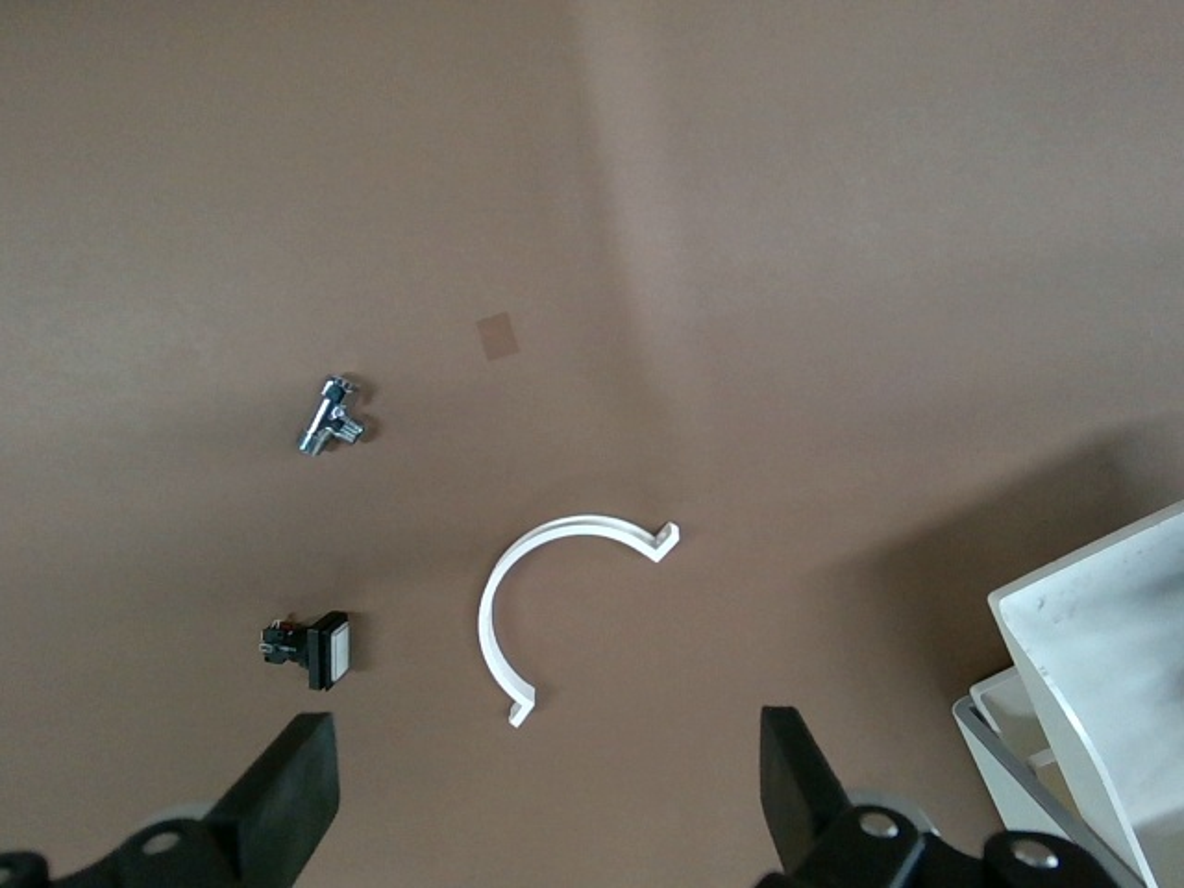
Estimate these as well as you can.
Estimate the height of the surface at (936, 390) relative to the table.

0.0 in

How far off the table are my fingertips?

14.7 in

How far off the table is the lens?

20.5 in

